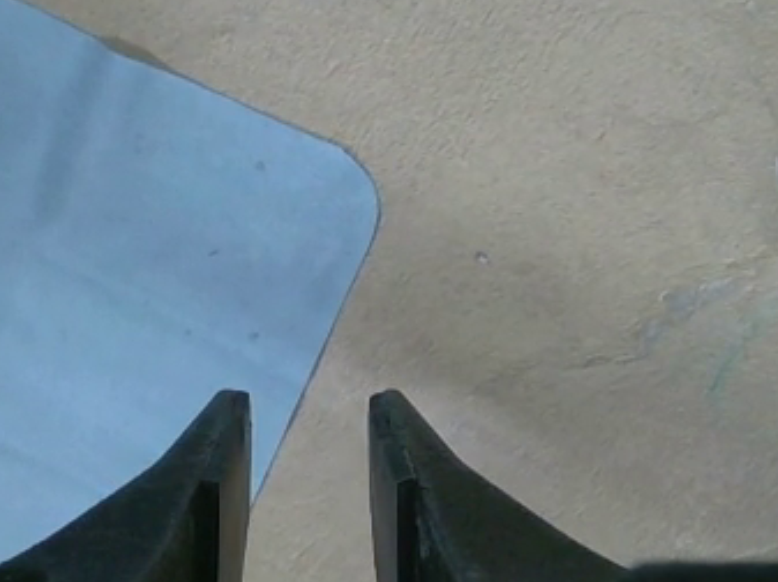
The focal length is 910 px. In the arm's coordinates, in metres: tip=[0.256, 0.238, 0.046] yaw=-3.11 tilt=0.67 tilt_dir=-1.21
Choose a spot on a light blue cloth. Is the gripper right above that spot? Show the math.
Light blue cloth: at (19, 243)
Going straight down, the gripper lands at: (354, 347)
Error right in the image ~ -0.073 m
Error up in the image ~ 0.019 m
Image right, in the arm's axes = (cos(yaw), sin(yaw)) = (cos(-3.11), sin(-3.11)) = (-1.000, -0.032)
Image up, in the arm's axes = (-sin(yaw), cos(yaw)) = (0.032, -1.000)
Move = error right * image right + error up * image up = -0.073 * (-1.000, -0.032) + 0.019 * (0.032, -1.000) = (0.074, -0.017) m
New position = tip + move = (0.256, 0.238) + (0.074, -0.017) = (0.330, 0.221) m
Length of the move = sqrt(0.074**2 + (-0.017)**2) = 0.076 m
Lined up (within 0.02 m)? 0.076 >= 0.02, so no
